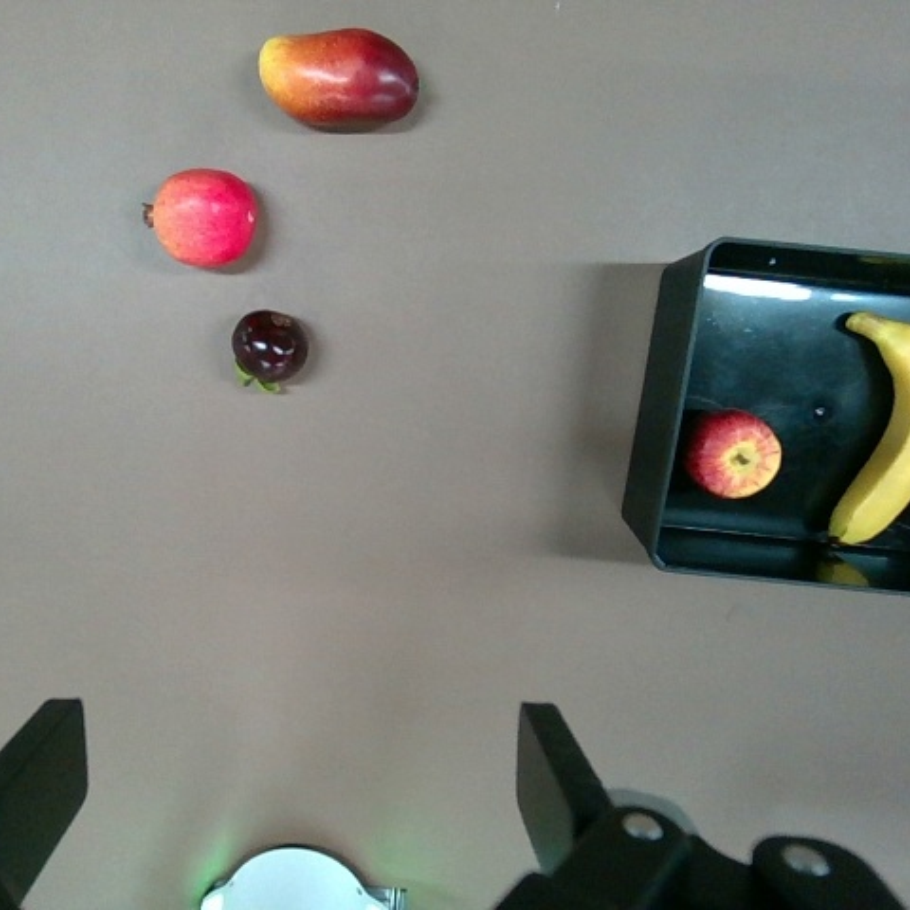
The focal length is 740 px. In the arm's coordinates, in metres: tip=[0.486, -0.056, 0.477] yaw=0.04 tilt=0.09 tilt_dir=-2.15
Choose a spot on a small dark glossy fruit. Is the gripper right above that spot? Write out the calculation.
Small dark glossy fruit: pixel (268, 340)
Where the gripper would land: (363, 446)
Offset right in the picture ≈ -0.071 m
Offset up in the picture ≈ 0.092 m
Picture right, in the arm's axes = (cos(yaw), sin(yaw)) = (cos(0.04), sin(0.04)) = (0.999, 0.040)
Picture up, in the arm's axes = (-sin(yaw), cos(yaw)) = (-0.040, 0.999)
Move = offset right × picture right + offset up × picture up = -0.071 × (0.999, 0.040) + 0.092 × (-0.040, 0.999) = (-0.075, 0.089) m
Goal = tip + move = (0.486, -0.056) + (-0.075, 0.089) = (0.411, 0.033) m
Distance to move = √((-0.075)² + 0.089²) = 0.116 m
Lined up (within 0.02 m)? 0.116 ≥ 0.02, so no
